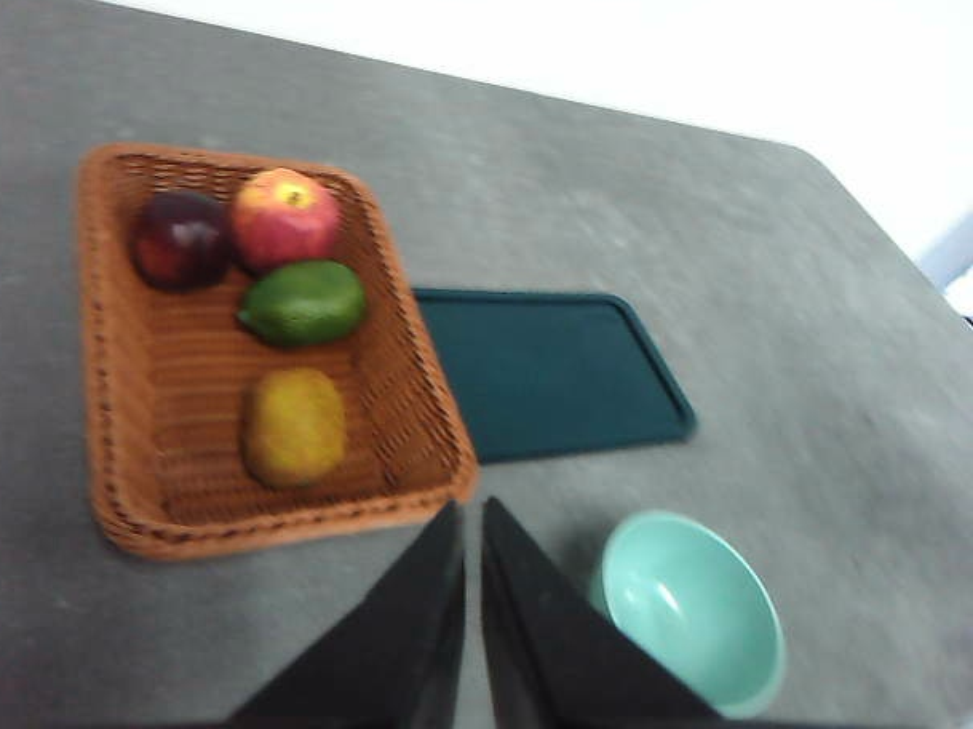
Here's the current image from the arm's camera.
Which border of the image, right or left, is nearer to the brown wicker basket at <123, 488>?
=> left
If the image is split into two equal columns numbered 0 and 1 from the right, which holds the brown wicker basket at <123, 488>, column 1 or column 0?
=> column 1
